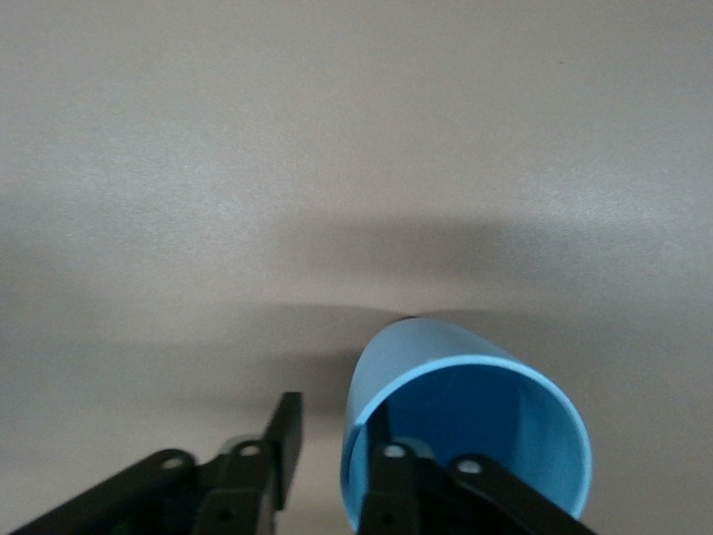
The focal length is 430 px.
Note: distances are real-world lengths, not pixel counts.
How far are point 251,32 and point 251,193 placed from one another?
77 mm

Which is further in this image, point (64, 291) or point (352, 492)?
point (64, 291)

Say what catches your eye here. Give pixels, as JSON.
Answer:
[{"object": "cup", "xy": [446, 369]}]

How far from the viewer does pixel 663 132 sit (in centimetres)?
22.3

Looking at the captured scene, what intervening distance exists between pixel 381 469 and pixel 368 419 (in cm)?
3.1

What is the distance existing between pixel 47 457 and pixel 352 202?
20.9cm

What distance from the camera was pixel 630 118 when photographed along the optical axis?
22.2 cm

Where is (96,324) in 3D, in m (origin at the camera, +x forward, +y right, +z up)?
(0.219, -0.134, -0.027)

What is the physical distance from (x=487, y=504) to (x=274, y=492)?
0.189 feet

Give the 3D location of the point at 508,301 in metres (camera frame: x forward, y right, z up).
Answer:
(0.229, 0.079, -0.015)

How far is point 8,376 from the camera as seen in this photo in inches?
8.63

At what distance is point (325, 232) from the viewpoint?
0.220 meters

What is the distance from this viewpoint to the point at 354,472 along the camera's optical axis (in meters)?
0.139

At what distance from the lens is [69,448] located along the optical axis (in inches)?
8.87

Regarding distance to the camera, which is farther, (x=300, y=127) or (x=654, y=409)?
(x=654, y=409)

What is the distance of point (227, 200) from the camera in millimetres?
215

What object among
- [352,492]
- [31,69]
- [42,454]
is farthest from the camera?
[42,454]

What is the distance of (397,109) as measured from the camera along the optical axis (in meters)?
0.215
